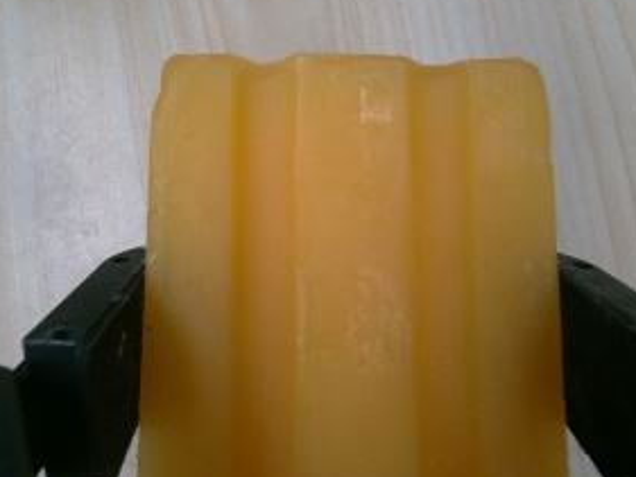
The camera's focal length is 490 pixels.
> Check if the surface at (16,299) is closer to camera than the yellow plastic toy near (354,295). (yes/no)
no
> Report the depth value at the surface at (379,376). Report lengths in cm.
7.4 cm
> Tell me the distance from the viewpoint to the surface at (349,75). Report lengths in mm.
79 mm
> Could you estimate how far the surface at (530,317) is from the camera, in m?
0.078 m
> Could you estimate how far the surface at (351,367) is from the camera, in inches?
2.9 in
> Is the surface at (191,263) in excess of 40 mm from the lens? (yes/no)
yes
